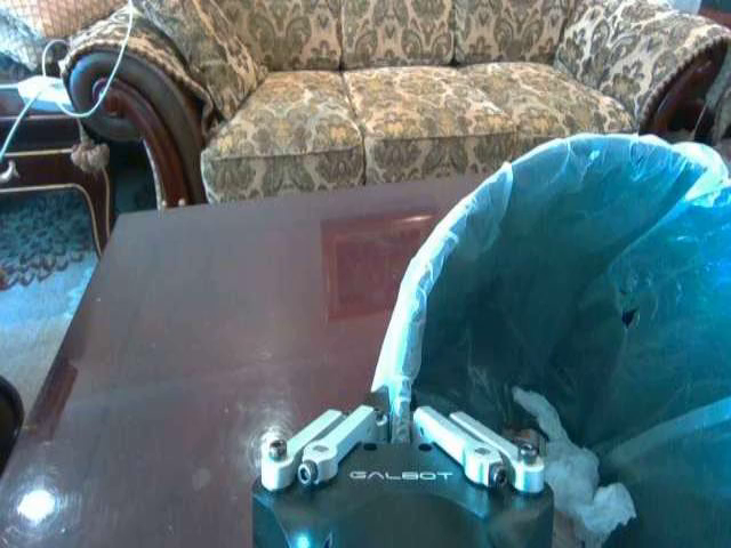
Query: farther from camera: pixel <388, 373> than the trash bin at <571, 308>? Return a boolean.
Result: False
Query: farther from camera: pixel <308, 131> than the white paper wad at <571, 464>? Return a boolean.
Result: True
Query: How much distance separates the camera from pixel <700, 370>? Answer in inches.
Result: 9.7in from the camera.
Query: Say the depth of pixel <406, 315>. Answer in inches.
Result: Around 8.1in.
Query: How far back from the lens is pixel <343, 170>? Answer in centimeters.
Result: It's about 122.9cm away.
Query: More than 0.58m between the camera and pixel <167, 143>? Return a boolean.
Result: True
